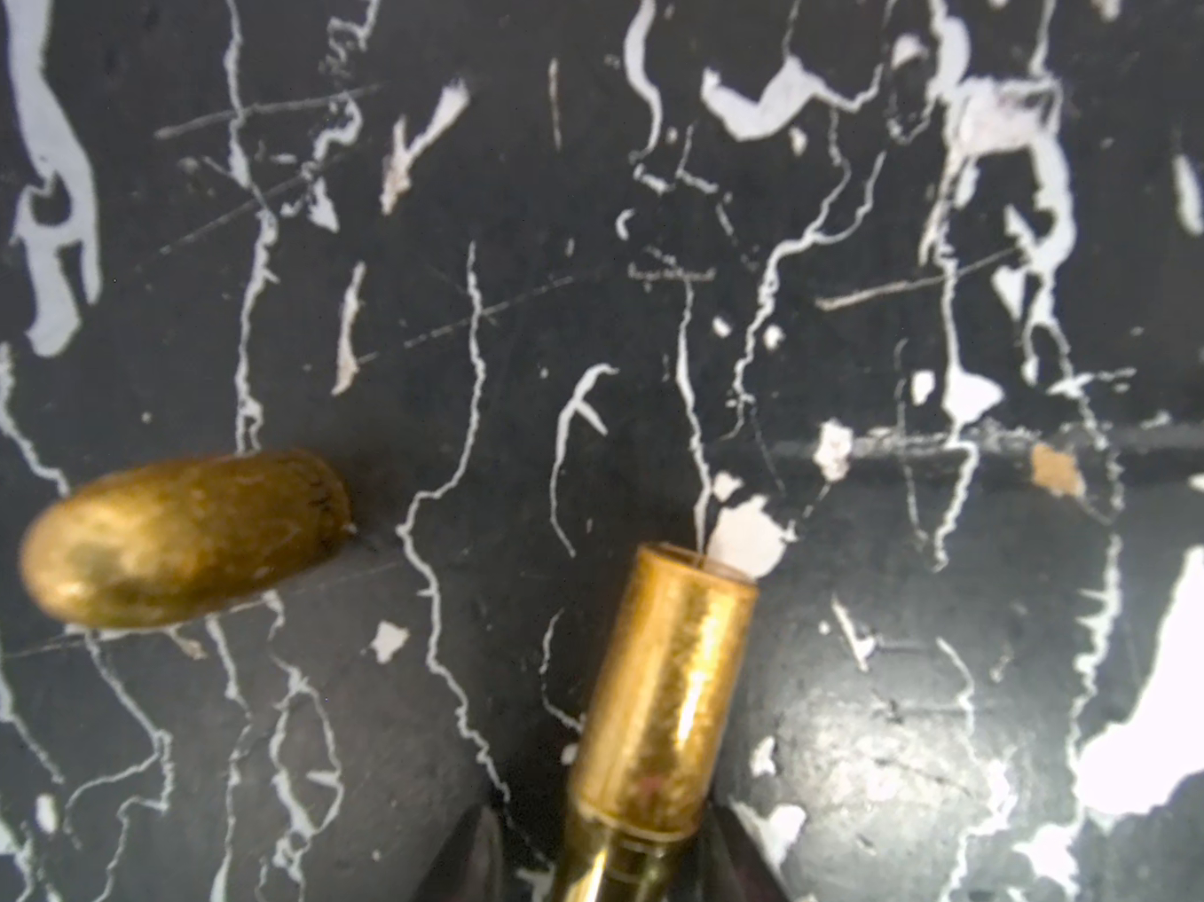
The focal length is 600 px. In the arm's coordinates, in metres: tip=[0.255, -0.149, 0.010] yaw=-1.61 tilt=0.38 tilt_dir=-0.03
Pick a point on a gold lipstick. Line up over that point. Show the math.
Gold lipstick: pixel (649, 769)
Spot straight below the gripper: (605, 842)
Offset right in the image ≈ 0.006 m
Offset up in the image ≈ 0.019 m
Image right, in the arm's axes = (cos(yaw), sin(yaw)) = (cos(-1.61), sin(-1.61)) = (-0.039, -0.999)
Image up, in the arm's axes = (-sin(yaw), cos(yaw)) = (0.999, -0.039)
Move = offset right · image right + offset up · image up = 0.006 · (-0.039, -0.999) + 0.019 · (0.999, -0.039) = (0.019, -0.007) m
Target = tip + move = (0.255, -0.149) + (0.019, -0.007) = (0.274, -0.156) m
Distance to move = √(0.019² + (-0.007)²) = 0.02025 m
Lined up already (within 0.02 m)? 0.02025 ≥ 0.02, so no
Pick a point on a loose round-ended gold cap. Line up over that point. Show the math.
Loose round-ended gold cap: pixel (178, 538)
Spot straight below the gripper: (605, 842)
Offset right in the image ≈ -0.045 m
Offset up in the image ≈ 0.049 m
Image right, in the arm's axes = (cos(yaw), sin(yaw)) = (cos(-1.61), sin(-1.61)) = (-0.039, -0.999)
Image up, in the arm's axes = (-sin(yaw), cos(yaw)) = (0.999, -0.039)
Move = offset right · image right + offset up · image up = -0.045 · (-0.039, -0.999) + 0.049 · (0.999, -0.039) = (0.051, 0.043) m
Target = tip + move = (0.255, -0.149) + (0.051, 0.043) = (0.306, -0.106) m
Distance to move = √(0.051² + 0.043²) = 0.067 m
Lined up already (within 0.02 m)? 0.067 ≥ 0.02, so no
